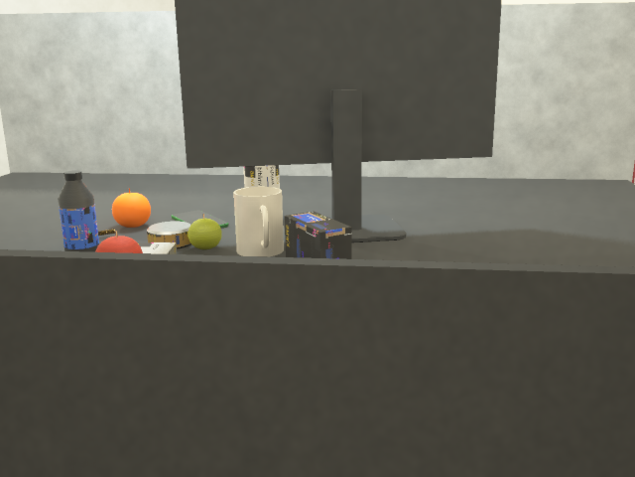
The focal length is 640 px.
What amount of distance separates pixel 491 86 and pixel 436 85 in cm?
11.4

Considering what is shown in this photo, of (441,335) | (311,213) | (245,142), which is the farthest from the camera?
(245,142)

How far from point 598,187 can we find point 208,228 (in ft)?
3.497

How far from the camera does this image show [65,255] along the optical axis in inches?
25.37

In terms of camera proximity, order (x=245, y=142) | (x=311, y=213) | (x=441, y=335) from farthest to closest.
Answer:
(x=245, y=142) → (x=311, y=213) → (x=441, y=335)

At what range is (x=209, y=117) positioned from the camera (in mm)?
1193

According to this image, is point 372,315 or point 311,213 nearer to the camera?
point 372,315

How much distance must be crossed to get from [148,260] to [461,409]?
339 mm

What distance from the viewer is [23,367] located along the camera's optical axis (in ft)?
2.239

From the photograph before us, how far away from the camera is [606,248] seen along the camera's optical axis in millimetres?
1154

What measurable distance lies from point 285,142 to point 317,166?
0.640 meters

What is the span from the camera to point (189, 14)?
1.139 meters

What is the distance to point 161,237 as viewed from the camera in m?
1.182

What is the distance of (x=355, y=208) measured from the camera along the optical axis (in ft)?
4.116

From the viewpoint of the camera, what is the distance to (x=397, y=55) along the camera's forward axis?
1.210 meters

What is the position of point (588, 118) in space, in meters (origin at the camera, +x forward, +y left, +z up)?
(1.720, -0.736, 0.324)

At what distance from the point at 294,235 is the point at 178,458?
480mm

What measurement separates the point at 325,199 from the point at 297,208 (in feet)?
0.367

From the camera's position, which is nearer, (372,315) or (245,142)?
(372,315)

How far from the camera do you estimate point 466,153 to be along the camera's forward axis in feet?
4.212

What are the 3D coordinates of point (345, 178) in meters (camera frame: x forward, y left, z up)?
(1.235, -0.055, 0.116)

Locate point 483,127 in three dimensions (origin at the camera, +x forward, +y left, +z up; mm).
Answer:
(1274, -333, 221)

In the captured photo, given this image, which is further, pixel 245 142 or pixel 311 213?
pixel 245 142
